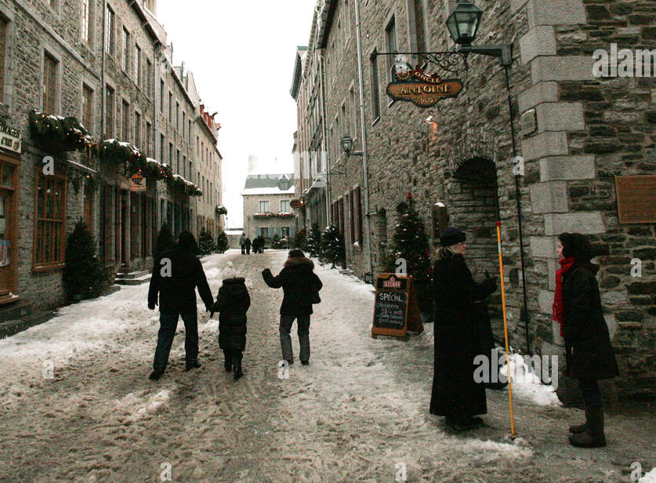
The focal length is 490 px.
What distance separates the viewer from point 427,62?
29.0ft

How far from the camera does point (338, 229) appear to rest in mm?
21210

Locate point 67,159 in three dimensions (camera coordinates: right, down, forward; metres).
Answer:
(-6.46, -2.03, 11.51)

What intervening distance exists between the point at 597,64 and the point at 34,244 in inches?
420

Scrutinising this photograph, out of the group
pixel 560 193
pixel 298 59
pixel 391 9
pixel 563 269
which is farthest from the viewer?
pixel 298 59

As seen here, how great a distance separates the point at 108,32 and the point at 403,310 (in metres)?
13.9

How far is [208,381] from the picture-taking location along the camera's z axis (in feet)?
19.4

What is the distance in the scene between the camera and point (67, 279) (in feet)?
38.5

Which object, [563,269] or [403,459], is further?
[563,269]

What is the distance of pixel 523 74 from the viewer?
593 cm

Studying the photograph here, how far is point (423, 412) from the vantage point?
5.02m

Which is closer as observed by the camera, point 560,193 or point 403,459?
point 403,459

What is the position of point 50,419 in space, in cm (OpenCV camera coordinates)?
(-267, 170, 463)

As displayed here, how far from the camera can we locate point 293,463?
389cm

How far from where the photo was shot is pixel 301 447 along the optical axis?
419cm

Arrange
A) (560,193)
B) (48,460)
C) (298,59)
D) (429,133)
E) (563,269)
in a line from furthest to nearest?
(298,59) → (429,133) → (560,193) → (563,269) → (48,460)

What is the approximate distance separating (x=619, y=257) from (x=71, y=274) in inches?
447

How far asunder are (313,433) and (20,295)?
26.3 ft

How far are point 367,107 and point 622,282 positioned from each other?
10424 millimetres

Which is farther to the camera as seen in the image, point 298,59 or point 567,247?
point 298,59

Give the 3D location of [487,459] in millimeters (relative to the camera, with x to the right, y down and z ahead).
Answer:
(1193, 1651, 4022)

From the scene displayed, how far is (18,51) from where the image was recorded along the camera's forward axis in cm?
939

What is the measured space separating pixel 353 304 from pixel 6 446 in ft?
26.6
